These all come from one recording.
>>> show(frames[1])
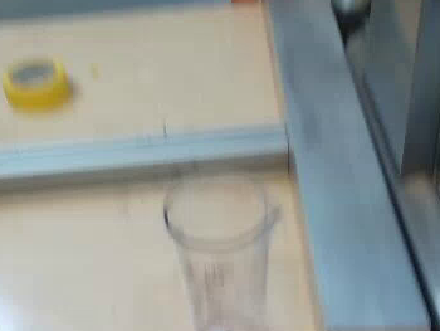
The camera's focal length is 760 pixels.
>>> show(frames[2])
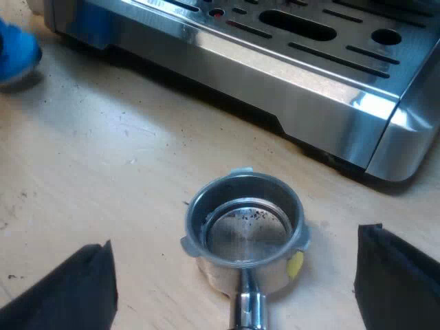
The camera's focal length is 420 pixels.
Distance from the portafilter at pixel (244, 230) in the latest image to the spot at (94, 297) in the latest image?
13.7 centimeters
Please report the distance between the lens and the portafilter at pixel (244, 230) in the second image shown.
22.6 centimeters
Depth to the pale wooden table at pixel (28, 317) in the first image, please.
46.1 centimeters
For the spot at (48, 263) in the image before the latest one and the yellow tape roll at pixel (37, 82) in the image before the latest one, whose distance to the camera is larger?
the yellow tape roll at pixel (37, 82) in the image before the latest one
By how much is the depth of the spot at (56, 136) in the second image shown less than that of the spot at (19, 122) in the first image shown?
32.7 centimeters
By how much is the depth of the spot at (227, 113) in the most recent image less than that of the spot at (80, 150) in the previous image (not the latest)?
23.8 centimeters
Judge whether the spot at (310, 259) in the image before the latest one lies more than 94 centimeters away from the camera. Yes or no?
no
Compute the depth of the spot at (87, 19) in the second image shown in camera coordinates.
33.1 centimeters
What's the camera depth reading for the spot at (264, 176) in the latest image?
22.4 centimeters
